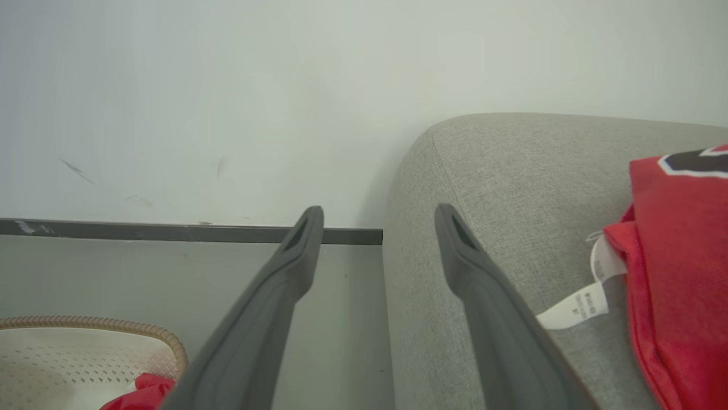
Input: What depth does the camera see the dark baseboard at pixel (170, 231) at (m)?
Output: ~0.555m
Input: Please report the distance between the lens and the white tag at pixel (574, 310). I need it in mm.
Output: ~132mm
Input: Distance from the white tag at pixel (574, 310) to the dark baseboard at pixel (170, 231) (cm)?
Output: ~65.6cm
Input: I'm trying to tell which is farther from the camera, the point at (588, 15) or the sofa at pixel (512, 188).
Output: the point at (588, 15)
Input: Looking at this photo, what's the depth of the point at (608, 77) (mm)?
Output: ~371mm
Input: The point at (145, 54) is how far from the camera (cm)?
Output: ~33.3cm
